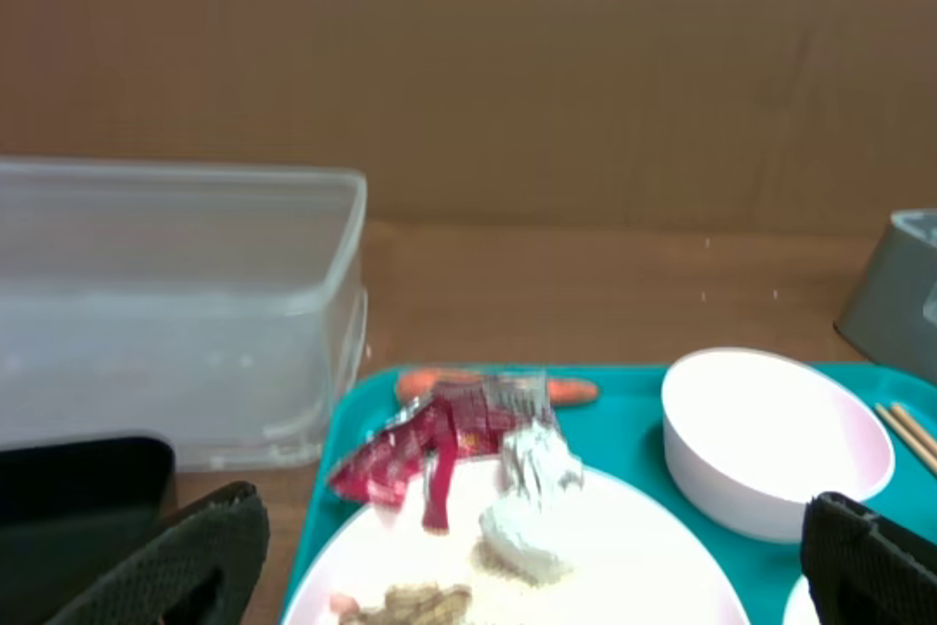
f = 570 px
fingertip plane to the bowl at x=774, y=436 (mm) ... 207
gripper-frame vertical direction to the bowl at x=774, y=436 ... down
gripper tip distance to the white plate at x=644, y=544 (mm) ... 196
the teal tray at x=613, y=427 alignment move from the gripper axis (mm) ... 48 to the right, 145 down
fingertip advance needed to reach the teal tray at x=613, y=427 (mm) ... 214
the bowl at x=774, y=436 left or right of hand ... right
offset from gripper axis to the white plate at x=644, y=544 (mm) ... 52 to the right, 144 down
